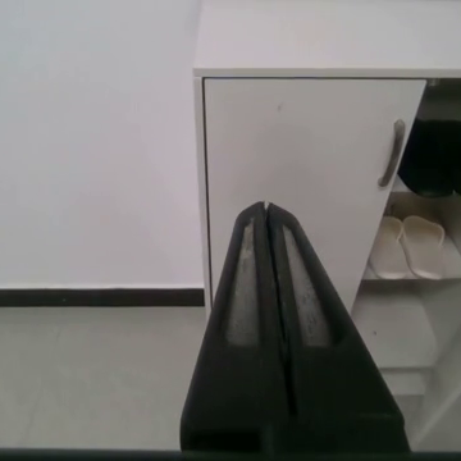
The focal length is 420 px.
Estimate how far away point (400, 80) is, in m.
0.498
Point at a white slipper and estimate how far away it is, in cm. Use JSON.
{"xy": [421, 242], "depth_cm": 91.8}
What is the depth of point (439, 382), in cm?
102.3
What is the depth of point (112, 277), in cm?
118.8
